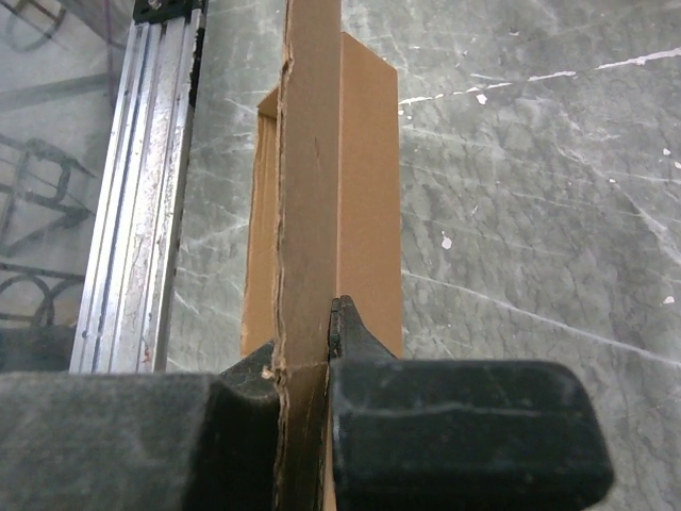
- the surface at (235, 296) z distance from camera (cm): 32.7
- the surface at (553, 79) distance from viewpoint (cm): 29.2
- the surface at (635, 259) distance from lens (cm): 24.9
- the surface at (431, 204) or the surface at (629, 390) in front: surface at (629, 390)
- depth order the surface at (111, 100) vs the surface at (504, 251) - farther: surface at (111, 100)
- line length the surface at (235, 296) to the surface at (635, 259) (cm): 27.4
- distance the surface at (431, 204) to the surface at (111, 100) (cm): 36.3
